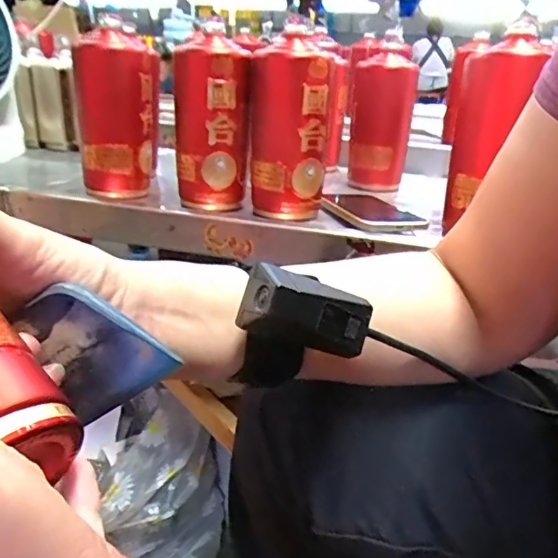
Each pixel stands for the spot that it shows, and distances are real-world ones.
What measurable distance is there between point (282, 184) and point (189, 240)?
0.372 feet

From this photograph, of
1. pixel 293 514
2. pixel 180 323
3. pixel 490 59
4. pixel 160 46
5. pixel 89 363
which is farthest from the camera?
pixel 160 46

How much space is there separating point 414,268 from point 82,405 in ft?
0.721

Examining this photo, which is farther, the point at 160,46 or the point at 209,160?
the point at 160,46

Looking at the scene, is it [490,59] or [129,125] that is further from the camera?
[129,125]

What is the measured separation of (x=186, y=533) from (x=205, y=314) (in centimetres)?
69.7

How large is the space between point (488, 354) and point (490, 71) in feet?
0.889

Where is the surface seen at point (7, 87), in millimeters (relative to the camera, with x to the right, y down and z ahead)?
(-447, -315, 853)

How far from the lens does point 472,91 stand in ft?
1.540

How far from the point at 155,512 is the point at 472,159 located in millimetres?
621

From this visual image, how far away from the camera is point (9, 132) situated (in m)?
0.824

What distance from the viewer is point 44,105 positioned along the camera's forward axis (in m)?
0.951

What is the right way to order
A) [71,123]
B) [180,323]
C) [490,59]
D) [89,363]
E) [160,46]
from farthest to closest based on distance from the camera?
[160,46] → [71,123] → [490,59] → [180,323] → [89,363]

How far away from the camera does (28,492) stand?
0.361ft

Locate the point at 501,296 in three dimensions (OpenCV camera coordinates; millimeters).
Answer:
(135, 10, 315)

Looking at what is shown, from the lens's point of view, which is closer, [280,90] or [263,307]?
[263,307]

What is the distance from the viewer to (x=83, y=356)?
0.224 meters

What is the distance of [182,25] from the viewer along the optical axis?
6.898ft

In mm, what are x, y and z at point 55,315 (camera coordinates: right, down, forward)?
(-93, 15, 216)

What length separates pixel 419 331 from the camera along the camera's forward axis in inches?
12.18

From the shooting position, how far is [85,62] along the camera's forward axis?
0.578 m

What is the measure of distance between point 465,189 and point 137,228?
324 mm

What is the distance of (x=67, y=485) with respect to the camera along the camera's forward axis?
0.185 m
